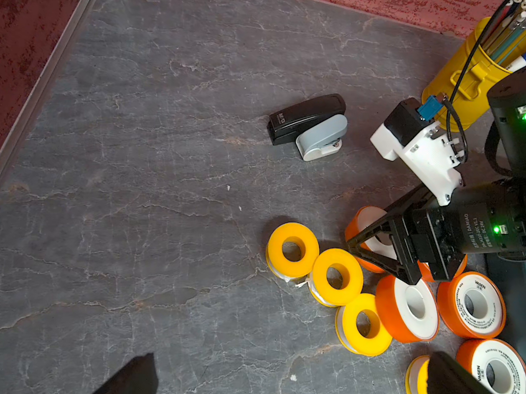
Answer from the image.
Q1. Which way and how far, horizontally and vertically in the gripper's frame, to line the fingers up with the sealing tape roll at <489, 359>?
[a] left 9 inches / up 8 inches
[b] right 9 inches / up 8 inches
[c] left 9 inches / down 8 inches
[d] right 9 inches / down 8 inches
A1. [d]

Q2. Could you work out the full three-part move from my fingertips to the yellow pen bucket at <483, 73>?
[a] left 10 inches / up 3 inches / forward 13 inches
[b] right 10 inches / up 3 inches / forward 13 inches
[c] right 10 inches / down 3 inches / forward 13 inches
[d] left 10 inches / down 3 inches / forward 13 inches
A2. [b]

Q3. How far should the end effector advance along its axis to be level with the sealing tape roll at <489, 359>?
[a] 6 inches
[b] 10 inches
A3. [a]

